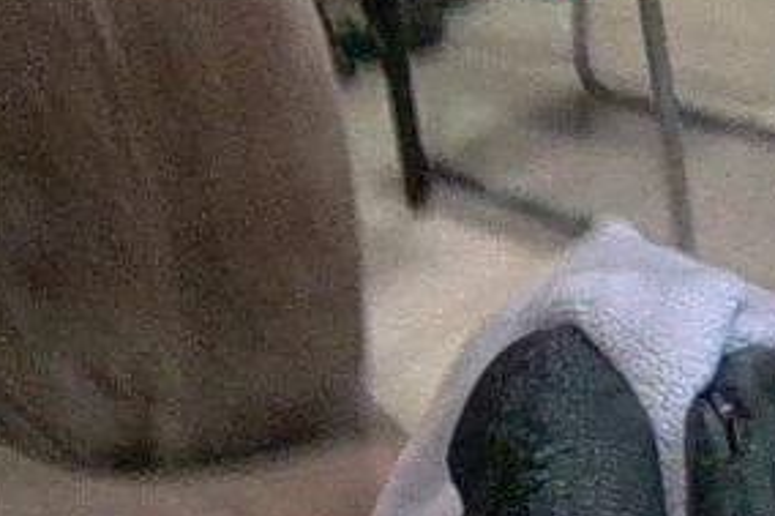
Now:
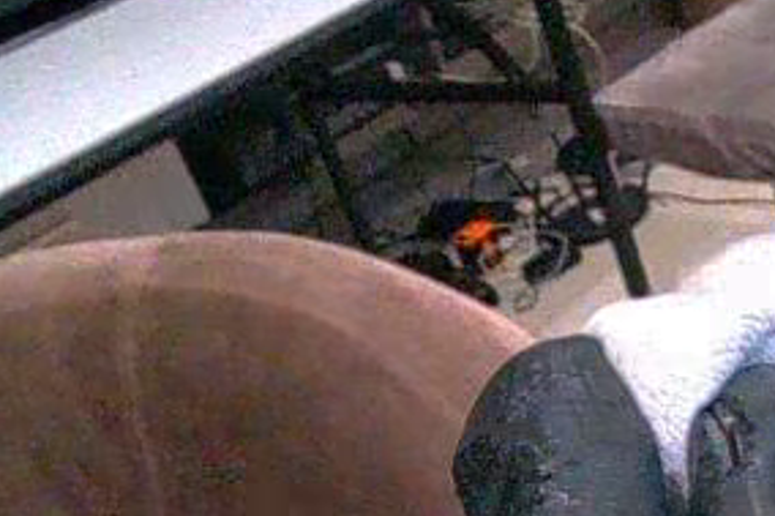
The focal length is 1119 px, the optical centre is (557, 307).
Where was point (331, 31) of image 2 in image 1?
out of view
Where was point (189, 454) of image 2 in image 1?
out of view
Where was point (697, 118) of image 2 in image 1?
out of view
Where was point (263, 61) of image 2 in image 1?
out of view
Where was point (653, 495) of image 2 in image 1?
on the gripper
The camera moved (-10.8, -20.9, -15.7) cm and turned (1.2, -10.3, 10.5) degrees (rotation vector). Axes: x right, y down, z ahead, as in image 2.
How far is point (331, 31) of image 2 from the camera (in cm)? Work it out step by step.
Match in image 1: out of view, so can't triangulate
Depth ≈ 101.7 cm
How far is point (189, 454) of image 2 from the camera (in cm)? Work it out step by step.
Match in image 1: out of view, so can't triangulate
Depth ≈ 61.5 cm
